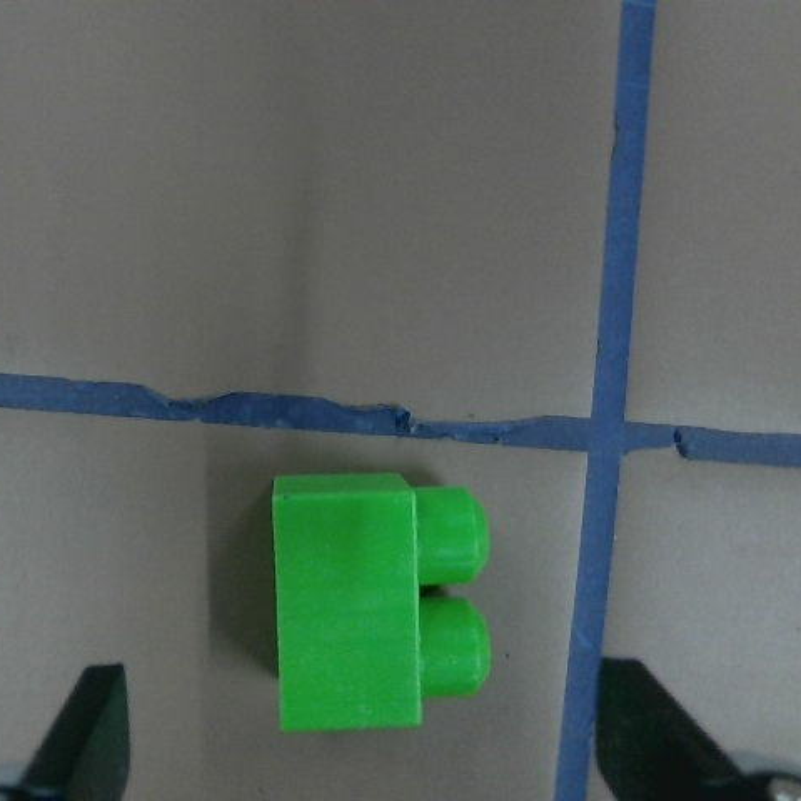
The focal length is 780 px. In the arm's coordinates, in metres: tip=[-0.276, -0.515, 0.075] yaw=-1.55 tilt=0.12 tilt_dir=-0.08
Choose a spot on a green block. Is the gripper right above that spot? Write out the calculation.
Green block: at (364, 621)
Spot straight below the gripper: (344, 623)
Offset right in the picture ≈ 0.005 m
Offset up in the picture ≈ 0.000 m
Picture right, in the arm's axes = (cos(yaw), sin(yaw)) = (cos(-1.55), sin(-1.55)) = (0.021, -1.000)
Picture up, in the arm's axes = (-sin(yaw), cos(yaw)) = (1.000, 0.021)
Move = offset right · picture right + offset up · picture up = 0.005 · (0.021, -1.000) + 0.000 · (1.000, 0.021) = (0.000, -0.005) m
Target = tip + move = (-0.276, -0.515) + (0.000, -0.005) = (-0.276, -0.520) m
Distance to move = √(0.000² + (-0.005)²) = 0.005 m
Lined up (within 0.02 m)? 0.005 < 0.02, so yes
